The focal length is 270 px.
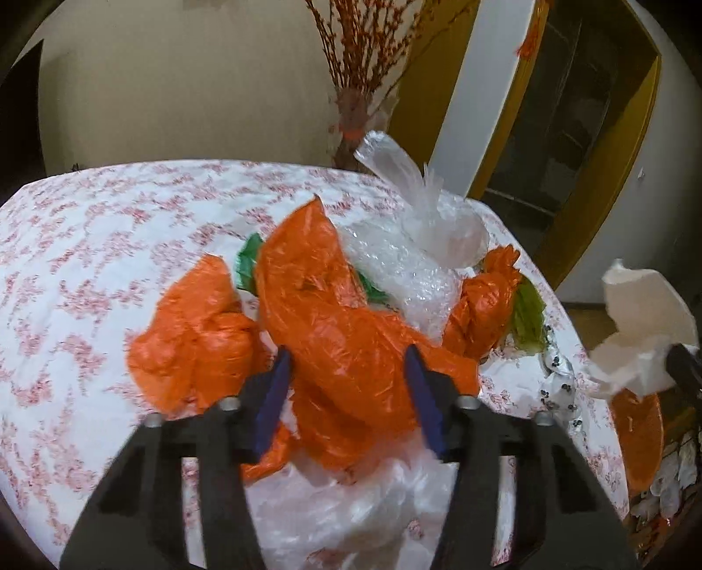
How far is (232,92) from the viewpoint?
562mm

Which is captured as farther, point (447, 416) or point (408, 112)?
point (408, 112)

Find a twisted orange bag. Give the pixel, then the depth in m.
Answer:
(482,301), 0.182 m

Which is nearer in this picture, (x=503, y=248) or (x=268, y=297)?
(x=268, y=297)

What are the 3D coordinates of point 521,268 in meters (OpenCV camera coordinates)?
(0.249, -0.026, 0.334)

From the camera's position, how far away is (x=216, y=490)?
0.134ft

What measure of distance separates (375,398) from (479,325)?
0.11 metres

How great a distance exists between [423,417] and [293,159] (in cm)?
82.4

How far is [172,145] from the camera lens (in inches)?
24.90

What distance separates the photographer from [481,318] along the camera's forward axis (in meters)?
0.18

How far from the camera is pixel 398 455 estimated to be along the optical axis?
0.402 ft

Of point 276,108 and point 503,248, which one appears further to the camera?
point 276,108

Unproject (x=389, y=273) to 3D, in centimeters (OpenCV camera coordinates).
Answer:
(2.9, -1.0, 19.2)

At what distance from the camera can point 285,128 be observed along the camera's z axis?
2.217 ft

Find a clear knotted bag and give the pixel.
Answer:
(421, 205)

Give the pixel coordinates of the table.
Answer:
(87,244)

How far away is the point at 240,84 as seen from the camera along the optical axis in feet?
1.80

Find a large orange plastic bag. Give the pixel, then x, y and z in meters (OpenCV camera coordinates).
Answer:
(333, 315), at (-0.008, 0.014, 0.130)

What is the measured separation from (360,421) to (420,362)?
40 mm

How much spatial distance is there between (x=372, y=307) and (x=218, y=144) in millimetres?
779

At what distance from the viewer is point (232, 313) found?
0.15m
